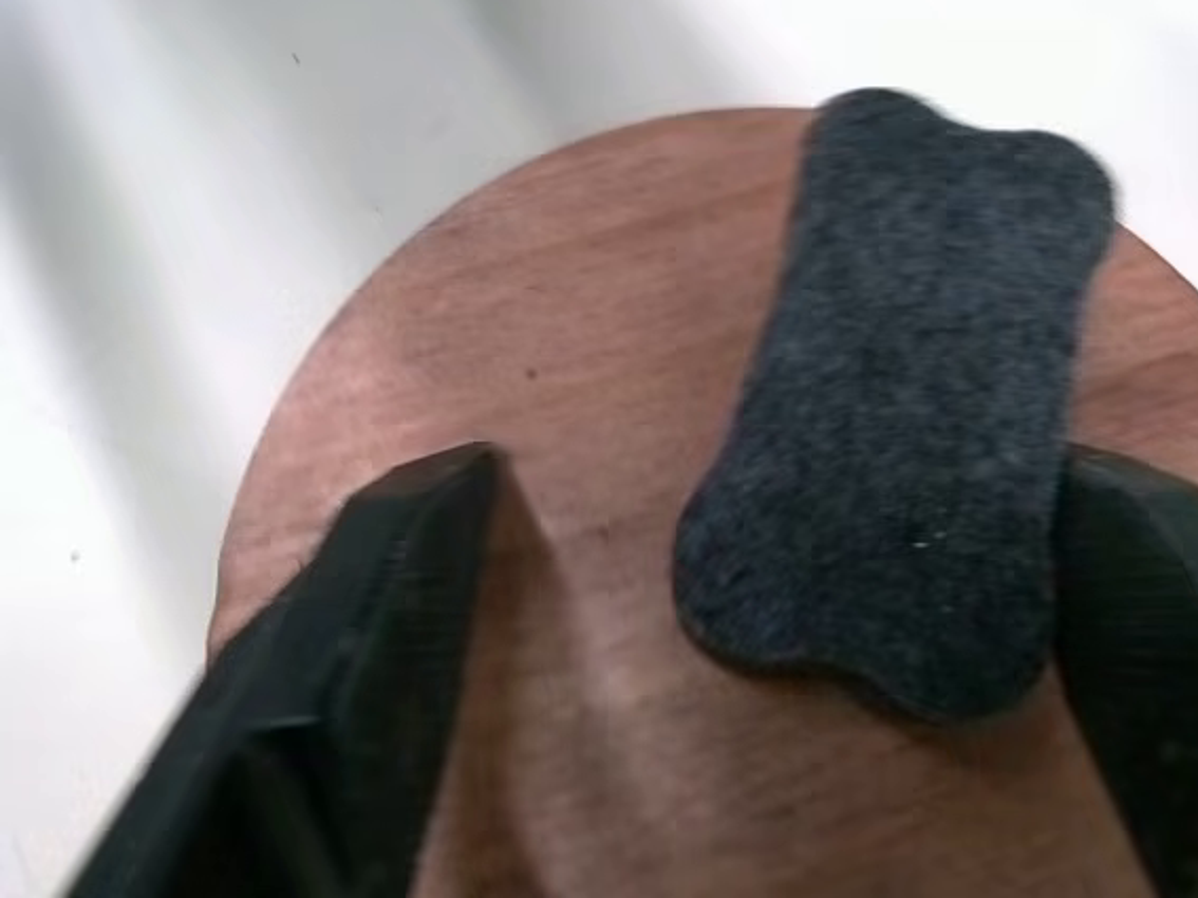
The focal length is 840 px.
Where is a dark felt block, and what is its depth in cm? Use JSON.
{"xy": [860, 537], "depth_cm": 9.0}
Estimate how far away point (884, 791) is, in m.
0.10
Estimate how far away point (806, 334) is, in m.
0.10
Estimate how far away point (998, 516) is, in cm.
8.9
